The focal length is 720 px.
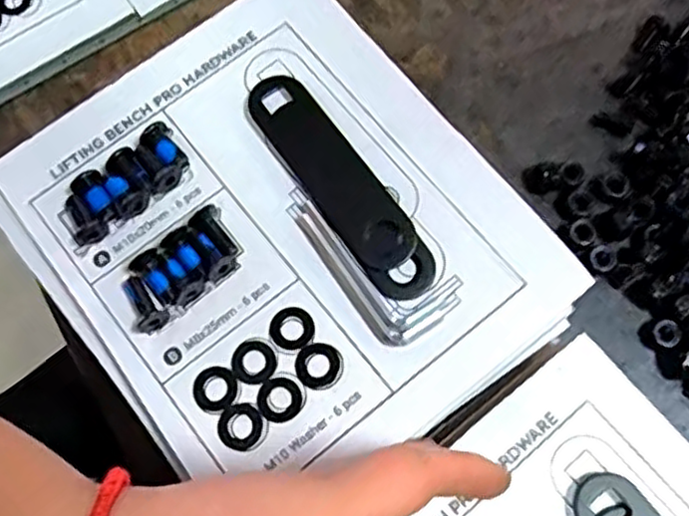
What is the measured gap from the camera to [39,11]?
411 millimetres

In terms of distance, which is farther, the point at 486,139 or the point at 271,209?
the point at 486,139

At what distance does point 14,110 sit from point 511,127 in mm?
280

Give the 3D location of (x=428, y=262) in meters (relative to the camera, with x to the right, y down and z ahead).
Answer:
(0.038, 0.002, 0.324)

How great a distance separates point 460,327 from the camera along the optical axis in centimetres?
31.7

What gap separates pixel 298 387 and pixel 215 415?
3.7 centimetres

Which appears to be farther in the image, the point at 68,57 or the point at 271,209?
the point at 68,57

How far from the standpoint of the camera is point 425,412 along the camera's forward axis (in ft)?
1.01

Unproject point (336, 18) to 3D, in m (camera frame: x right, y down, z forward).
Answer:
(-0.004, -0.123, 0.369)

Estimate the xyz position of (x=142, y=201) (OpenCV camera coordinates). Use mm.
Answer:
(-94, -26, 333)

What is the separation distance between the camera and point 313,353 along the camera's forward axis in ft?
1.03

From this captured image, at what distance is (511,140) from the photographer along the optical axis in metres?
0.41

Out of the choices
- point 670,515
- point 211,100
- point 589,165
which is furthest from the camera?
point 589,165

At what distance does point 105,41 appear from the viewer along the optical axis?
1.343 ft

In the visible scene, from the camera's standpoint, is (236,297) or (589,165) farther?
(589,165)

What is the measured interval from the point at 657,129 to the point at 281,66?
211 millimetres

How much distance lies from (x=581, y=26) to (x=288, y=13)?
183 mm

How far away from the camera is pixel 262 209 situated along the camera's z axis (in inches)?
13.24

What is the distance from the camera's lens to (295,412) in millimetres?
308

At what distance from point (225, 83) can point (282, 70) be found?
29 millimetres

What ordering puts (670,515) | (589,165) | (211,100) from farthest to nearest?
1. (589,165)
2. (211,100)
3. (670,515)

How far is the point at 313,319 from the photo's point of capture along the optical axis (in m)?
0.32

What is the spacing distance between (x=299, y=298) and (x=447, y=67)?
0.18 m
